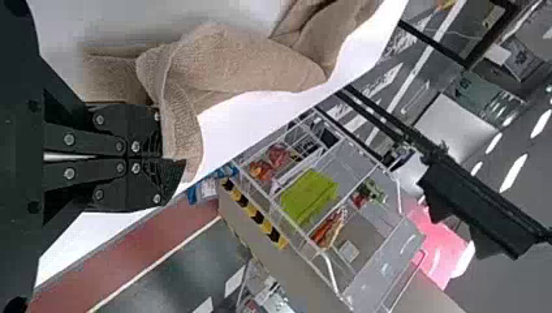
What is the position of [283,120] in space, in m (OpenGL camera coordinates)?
(0.006, 0.072, -0.586)

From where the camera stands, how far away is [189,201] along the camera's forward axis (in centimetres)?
221.0

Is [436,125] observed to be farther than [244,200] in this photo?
Yes

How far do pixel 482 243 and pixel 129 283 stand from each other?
2.891m

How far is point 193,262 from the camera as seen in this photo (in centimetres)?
359.6

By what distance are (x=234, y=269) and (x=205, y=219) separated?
10.822 ft

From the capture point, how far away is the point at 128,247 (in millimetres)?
2158

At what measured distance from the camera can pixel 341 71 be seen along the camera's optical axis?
638 mm

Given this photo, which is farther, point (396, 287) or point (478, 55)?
point (396, 287)

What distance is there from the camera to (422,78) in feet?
21.710

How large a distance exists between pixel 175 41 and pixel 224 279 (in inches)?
243.31

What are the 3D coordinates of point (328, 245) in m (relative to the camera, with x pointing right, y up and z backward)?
(0.256, -0.477, -1.492)

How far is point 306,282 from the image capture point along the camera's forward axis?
2.207m

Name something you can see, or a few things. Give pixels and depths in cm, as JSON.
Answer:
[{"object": "towel", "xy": [241, 61], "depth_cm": 30.3}]

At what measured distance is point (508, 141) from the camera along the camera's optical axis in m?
8.383

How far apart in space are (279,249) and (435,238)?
139.1 centimetres

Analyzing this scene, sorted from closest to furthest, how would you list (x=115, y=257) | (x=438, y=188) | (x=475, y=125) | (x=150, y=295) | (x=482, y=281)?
(x=438, y=188)
(x=115, y=257)
(x=150, y=295)
(x=482, y=281)
(x=475, y=125)

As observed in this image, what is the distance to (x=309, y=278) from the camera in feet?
7.042
